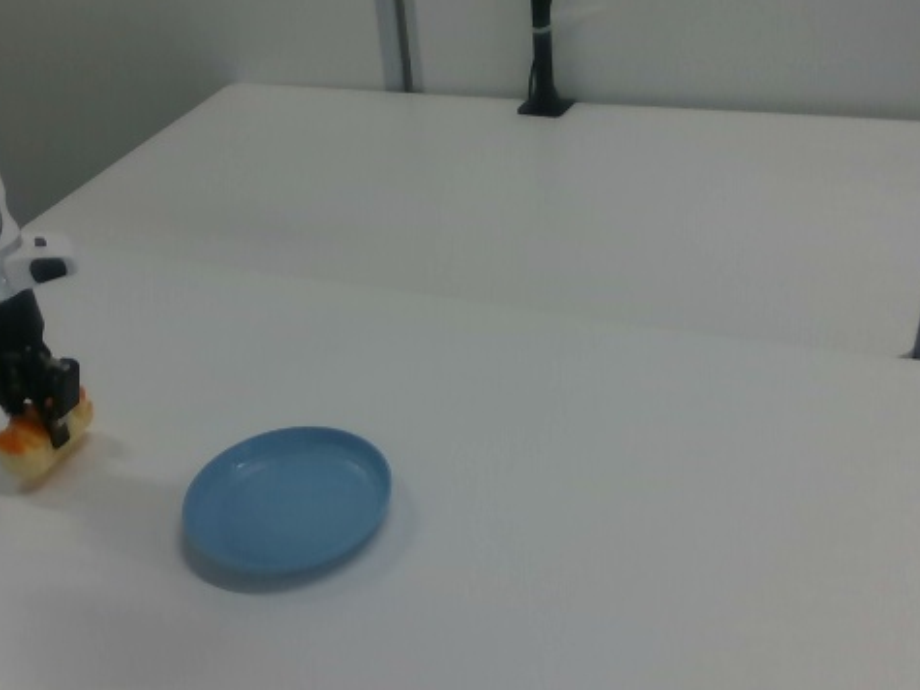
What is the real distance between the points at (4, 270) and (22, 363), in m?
0.109
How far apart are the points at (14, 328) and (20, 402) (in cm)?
12.1
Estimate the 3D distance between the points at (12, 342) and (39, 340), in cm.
3.0
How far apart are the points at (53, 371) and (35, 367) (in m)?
0.021
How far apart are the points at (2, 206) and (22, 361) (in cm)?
15.7
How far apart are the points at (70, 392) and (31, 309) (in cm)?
9.2
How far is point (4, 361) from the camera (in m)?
1.160
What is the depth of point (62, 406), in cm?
115.9
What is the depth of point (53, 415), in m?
1.180
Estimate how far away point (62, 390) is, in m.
1.146
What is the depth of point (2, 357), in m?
1.159
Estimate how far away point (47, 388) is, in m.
1.175
